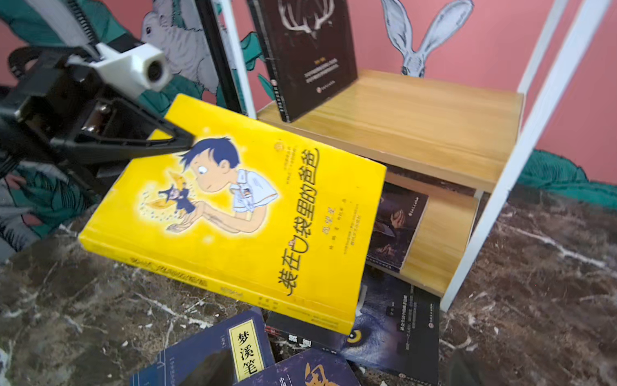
Query: Along the optical axis, what's the offset from the point at (x=172, y=367) to the point at (x=67, y=282) in centimeters? A rough figure will do. Leave out the unit.
Result: 14
Query: Report the depth value at the point at (x=278, y=246). (in centimeters) A rough figure will do. Leave out the unit.
Result: 23
Query: How far off is the point at (x=278, y=246) from the point at (x=481, y=369) in centimeters? A rough figure will do. Leave out the unit.
Result: 17
Query: What's the as-the-crow-flies distance from the point at (x=18, y=9) to the point at (x=32, y=281) in centimeters? A rough figure will do. Leave out the unit.
Result: 41
